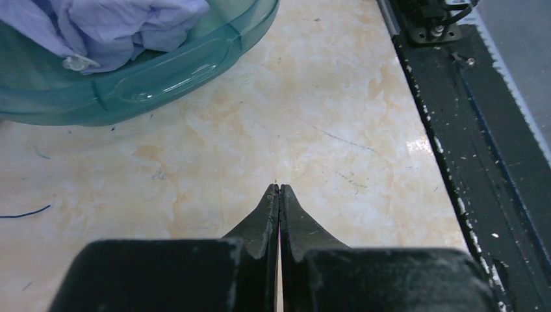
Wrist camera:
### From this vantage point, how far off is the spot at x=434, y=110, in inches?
Close to 12.0 inches.

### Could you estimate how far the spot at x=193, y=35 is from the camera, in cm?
Approximately 29.3 centimeters.

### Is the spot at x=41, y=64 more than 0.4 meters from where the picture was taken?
no

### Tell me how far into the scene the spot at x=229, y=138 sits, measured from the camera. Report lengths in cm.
I'd say 26.3 centimeters.

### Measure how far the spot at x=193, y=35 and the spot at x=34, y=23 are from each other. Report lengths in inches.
Straight line: 5.2 inches.

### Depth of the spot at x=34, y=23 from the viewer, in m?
I'd estimate 0.237 meters.

